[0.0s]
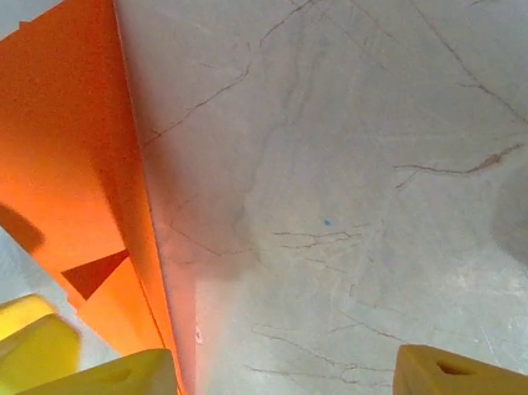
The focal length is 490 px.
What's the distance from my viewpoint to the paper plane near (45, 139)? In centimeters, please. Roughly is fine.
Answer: 19 centimeters
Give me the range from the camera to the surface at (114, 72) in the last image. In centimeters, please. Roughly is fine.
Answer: 19 centimeters
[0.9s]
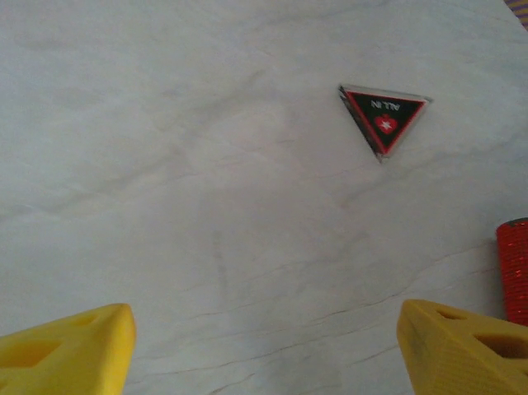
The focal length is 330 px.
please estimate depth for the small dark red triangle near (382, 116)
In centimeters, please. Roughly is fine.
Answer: 23 centimeters
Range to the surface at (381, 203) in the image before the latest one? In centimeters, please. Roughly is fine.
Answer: 12 centimeters
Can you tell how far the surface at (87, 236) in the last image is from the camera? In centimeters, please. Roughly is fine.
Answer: 19 centimeters
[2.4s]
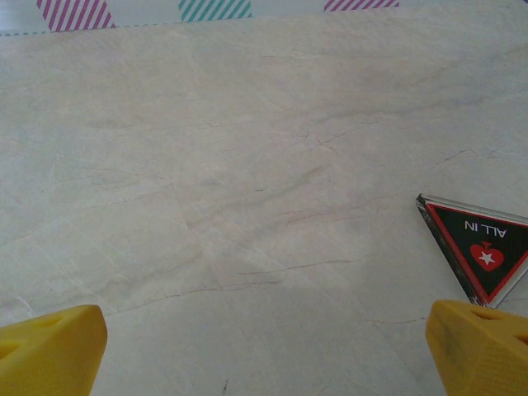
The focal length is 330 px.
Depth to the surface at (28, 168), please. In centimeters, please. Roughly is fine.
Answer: 24 centimeters
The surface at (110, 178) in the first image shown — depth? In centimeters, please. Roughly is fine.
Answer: 20 centimeters
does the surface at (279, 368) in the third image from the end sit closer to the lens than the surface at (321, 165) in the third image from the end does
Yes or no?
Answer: No
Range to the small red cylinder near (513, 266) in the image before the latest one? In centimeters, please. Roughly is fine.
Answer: 17 centimeters
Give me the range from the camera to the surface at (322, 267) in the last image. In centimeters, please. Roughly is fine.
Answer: 17 centimeters
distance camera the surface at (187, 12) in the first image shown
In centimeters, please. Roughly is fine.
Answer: 15 centimeters
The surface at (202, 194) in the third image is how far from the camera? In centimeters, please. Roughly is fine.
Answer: 21 centimeters
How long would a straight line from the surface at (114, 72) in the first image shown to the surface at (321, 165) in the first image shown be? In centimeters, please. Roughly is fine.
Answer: 10 centimeters
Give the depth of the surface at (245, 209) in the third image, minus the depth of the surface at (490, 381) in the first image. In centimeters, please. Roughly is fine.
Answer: 13 centimeters
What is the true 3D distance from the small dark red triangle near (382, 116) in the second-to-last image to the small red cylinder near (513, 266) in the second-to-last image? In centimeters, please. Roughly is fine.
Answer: 12 centimeters
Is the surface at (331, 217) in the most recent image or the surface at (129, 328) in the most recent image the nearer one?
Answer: The surface at (129, 328) in the most recent image
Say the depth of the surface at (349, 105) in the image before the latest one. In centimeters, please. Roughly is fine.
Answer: 24 centimeters
